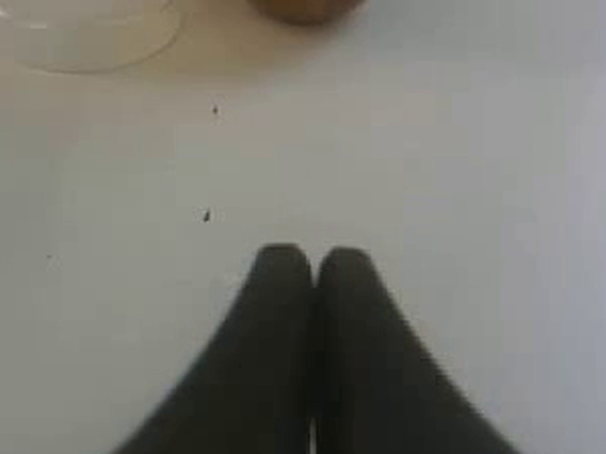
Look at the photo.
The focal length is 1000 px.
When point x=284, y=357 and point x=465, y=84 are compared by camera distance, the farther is point x=465, y=84.
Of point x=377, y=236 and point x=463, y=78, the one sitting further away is point x=463, y=78.
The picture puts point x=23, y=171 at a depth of thirty-five centimetres.
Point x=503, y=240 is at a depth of thirty-five centimetres.
